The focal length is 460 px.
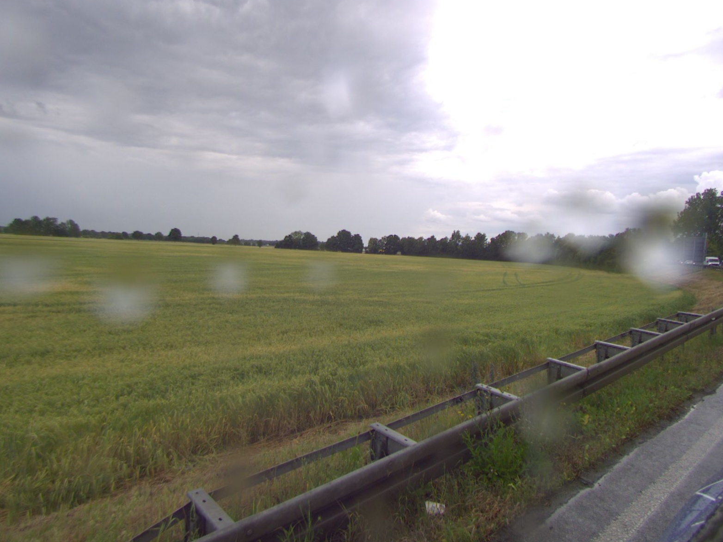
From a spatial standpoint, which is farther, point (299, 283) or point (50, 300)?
point (299, 283)

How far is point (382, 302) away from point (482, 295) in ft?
34.5

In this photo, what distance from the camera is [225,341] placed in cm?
1149

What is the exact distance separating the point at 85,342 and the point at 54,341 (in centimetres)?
64

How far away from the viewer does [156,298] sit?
19.1 m

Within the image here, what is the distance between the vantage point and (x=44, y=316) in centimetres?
1375

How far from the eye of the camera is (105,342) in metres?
9.92

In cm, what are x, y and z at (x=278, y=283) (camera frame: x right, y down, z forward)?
(-589, 87, 3213)

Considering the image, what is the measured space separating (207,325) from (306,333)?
2.94 m

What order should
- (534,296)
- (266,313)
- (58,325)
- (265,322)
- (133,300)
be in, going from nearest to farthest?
(58,325) → (265,322) → (266,313) → (133,300) → (534,296)

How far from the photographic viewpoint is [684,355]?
24.0ft

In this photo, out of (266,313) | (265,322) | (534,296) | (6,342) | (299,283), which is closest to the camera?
(6,342)

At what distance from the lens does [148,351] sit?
1003cm

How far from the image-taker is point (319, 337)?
12.5 m

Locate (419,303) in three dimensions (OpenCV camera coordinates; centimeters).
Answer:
(280, 153, 2240)

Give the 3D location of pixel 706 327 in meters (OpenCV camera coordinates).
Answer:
(6.71, 1.07, 9.25)

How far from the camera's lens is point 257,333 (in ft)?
41.1

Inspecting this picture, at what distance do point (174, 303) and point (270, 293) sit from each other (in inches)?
260

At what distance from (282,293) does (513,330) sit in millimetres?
12886

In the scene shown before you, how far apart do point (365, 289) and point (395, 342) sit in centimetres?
1825

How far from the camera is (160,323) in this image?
13.2m

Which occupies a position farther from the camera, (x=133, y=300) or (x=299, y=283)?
(x=299, y=283)

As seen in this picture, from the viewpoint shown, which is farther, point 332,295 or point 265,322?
point 332,295
